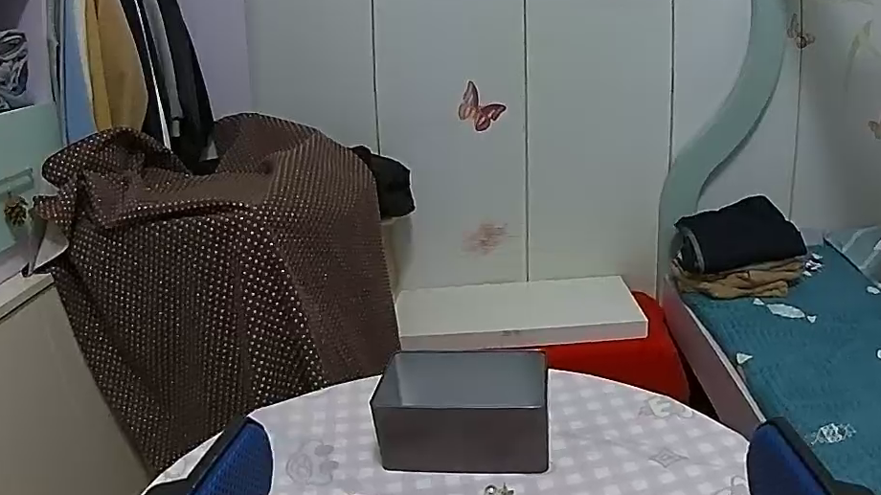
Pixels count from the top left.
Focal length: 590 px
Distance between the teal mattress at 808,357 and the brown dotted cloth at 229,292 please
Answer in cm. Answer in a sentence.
The brown dotted cloth at 229,292 lies at a distance from the teal mattress at 808,357 of about 110.3 centimetres.
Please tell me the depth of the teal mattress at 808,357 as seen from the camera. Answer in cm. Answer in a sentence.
The distance from the camera to the teal mattress at 808,357 is 110.8 centimetres.
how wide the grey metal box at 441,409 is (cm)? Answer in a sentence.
From the image, the width of the grey metal box at 441,409 is estimated at 14.1 centimetres.
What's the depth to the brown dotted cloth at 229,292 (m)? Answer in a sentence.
In this image, the depth of the brown dotted cloth at 229,292 is roughly 0.860 metres.
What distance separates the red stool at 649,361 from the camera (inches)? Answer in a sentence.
In this image, the depth of the red stool at 649,361 is roughly 54.7 inches.
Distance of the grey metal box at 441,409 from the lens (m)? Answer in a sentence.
The camera is separated from the grey metal box at 441,409 by 0.454 metres.
